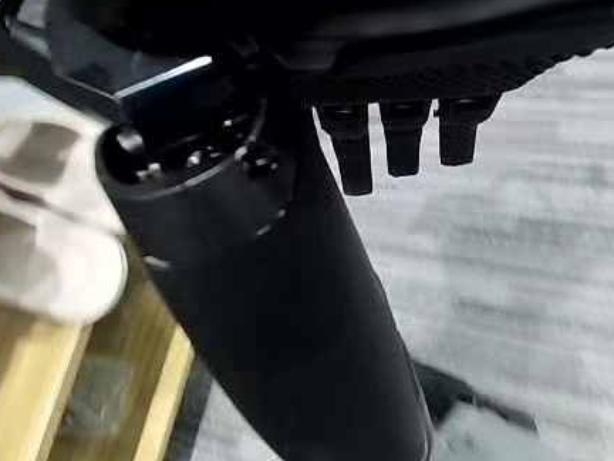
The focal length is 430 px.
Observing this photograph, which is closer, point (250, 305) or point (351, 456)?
point (250, 305)

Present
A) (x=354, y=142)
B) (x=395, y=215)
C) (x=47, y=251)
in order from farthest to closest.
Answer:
(x=395, y=215), (x=47, y=251), (x=354, y=142)

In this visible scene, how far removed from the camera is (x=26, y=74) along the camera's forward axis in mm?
332

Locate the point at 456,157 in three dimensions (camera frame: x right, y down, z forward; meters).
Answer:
(0.058, -0.028, 0.158)

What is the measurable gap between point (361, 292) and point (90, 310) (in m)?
0.407

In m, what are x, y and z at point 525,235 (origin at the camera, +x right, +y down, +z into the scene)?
(0.313, 0.007, 0.585)

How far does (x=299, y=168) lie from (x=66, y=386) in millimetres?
476

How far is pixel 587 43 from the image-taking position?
0.057m

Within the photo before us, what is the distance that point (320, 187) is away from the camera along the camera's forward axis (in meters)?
0.065

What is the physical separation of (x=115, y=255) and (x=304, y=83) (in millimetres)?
404

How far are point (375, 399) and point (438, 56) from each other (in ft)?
0.200

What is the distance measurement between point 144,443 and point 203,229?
62.2cm

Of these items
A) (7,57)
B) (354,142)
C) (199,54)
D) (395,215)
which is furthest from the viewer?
(395,215)

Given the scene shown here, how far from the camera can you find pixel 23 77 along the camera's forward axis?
1.097 ft

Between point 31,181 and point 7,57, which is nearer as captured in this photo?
point 7,57

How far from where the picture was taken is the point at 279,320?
2.63 inches

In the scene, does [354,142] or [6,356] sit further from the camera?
[6,356]

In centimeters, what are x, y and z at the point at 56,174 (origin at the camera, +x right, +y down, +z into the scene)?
(-25.1, -5.8, 45.4)

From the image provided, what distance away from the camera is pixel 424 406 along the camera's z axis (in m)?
0.100

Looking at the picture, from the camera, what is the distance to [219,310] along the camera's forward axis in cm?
6.5

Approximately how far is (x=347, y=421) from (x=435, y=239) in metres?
0.586

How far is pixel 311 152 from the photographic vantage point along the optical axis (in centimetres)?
6.5

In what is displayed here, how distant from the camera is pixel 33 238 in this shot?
0.445 metres
